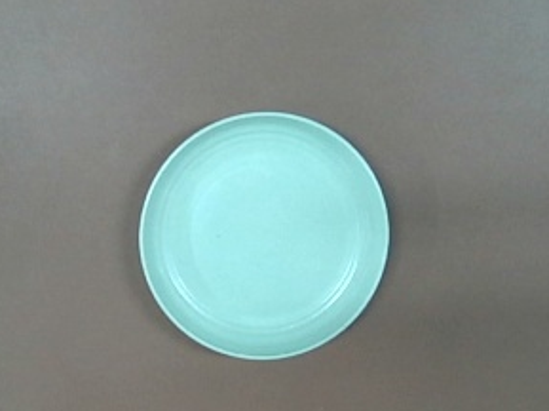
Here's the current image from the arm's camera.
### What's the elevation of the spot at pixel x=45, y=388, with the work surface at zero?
Approximately 0 millimeters

